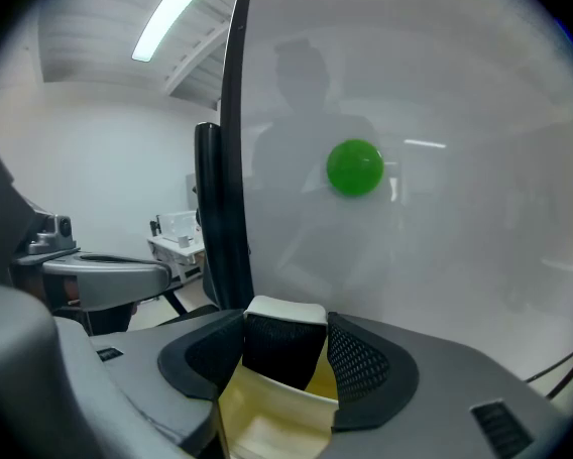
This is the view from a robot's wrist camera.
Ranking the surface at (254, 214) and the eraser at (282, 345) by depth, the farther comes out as the surface at (254, 214).
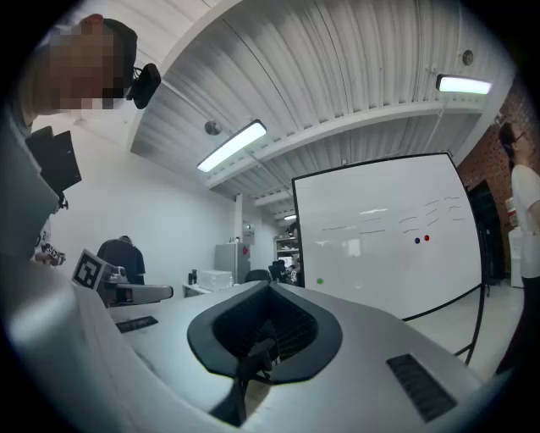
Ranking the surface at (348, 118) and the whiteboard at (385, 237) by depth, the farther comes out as the surface at (348, 118).
